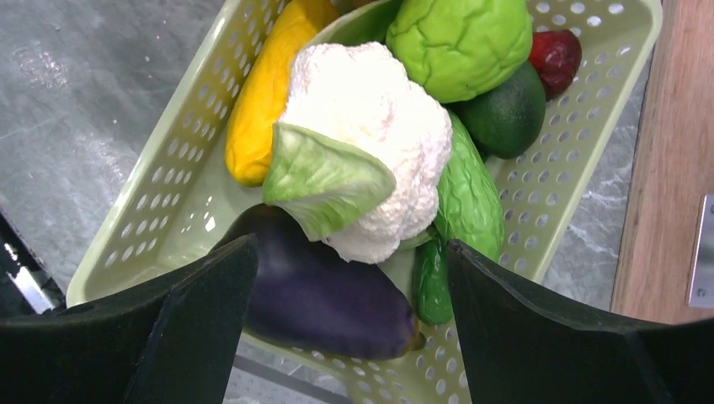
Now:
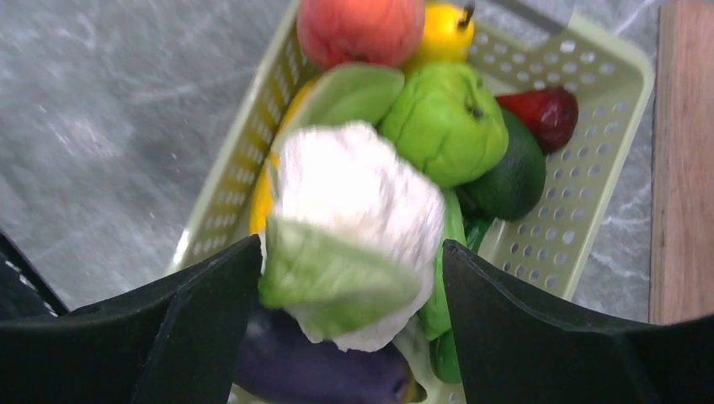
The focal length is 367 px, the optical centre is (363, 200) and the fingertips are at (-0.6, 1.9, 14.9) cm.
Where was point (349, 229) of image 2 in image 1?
[349, 136]
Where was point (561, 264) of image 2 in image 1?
[542, 227]
